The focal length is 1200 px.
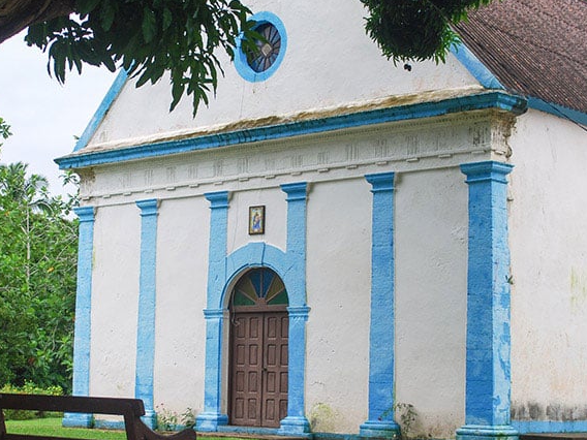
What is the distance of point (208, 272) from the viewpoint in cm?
2087

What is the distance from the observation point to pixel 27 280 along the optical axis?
33.6 meters

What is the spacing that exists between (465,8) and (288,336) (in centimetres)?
778

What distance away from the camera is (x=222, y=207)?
20814 mm

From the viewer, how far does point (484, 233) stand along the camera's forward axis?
1746 centimetres

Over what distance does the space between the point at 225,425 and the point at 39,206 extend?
22.8 m

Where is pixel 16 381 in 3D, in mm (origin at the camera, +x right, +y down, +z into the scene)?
(-7654, 4465, 32634)

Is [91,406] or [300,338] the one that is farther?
[300,338]

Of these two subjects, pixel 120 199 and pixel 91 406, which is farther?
pixel 120 199

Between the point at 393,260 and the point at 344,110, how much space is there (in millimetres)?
2602

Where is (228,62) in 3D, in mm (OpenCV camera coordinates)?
(-1164, -2837, 21579)

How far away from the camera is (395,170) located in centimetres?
1862

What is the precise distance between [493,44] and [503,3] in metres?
2.94

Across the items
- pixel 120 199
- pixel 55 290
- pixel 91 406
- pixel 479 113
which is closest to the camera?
pixel 91 406

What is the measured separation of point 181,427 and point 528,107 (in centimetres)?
783

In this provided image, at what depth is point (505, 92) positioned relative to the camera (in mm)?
17300

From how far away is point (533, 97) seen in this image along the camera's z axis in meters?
17.8

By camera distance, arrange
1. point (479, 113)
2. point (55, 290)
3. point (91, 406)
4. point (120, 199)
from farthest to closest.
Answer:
point (55, 290)
point (120, 199)
point (479, 113)
point (91, 406)

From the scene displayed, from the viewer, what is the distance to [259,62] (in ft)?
69.0

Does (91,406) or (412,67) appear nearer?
(91,406)

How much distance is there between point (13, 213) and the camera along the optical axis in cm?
3329

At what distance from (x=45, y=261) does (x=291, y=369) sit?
1843 cm

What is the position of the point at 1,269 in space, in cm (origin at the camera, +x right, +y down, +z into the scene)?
(-740, 124, 3002)
